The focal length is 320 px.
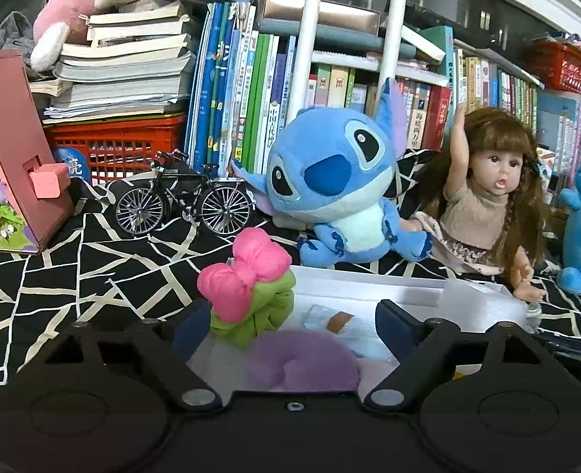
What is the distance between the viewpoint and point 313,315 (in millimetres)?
285

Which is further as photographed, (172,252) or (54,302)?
(172,252)

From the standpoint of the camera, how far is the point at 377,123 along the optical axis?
363mm

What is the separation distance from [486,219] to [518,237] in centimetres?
5.6

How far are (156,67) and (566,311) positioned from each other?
63.7cm

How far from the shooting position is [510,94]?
43.6 centimetres

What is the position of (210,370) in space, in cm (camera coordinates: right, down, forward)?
(-5.9, 9.9, 21.9)

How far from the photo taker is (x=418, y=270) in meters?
0.388

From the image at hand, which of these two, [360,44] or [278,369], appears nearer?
[278,369]

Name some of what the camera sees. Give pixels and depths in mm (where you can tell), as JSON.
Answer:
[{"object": "white box", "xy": [383, 284], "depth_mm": 306}, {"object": "model bicycle", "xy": [185, 199], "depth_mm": 405}, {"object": "red toy house", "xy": [8, 160]}, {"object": "long-haired doll", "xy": [487, 199], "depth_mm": 359}, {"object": "red crate", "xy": [120, 147], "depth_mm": 389}]

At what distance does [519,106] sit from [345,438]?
0.629 metres

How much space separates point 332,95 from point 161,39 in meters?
0.244

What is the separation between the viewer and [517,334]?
0.248ft

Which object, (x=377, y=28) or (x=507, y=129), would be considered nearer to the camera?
(x=507, y=129)

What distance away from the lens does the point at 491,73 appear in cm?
42.1

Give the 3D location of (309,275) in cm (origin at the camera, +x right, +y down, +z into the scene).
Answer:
(1.8, 3.7, 30.4)

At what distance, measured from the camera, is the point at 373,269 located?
15.15 inches

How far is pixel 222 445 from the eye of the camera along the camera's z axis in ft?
0.151
